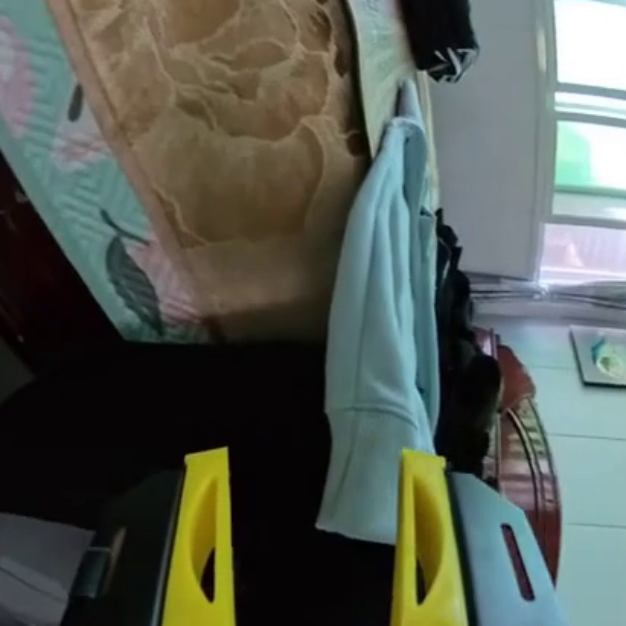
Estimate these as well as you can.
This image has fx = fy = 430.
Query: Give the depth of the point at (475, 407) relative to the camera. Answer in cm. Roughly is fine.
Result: 149 cm
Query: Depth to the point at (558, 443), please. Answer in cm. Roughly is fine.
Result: 286 cm
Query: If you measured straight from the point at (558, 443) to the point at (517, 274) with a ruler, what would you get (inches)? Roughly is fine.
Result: 65 in
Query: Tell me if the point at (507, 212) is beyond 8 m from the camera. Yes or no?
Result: no
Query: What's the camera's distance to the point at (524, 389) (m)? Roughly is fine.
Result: 3.15 m
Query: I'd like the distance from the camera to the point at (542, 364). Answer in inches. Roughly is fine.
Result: 137 in
